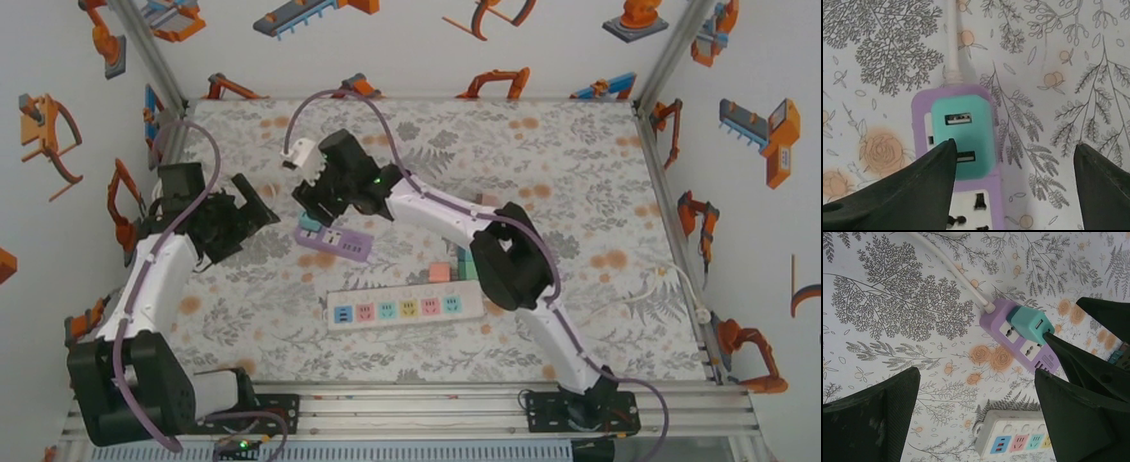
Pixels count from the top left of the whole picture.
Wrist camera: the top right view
When the purple socket strip seen at (964, 228) and the teal plug seen at (962, 136) are compared by distance to the fingertips, the closer is the teal plug.
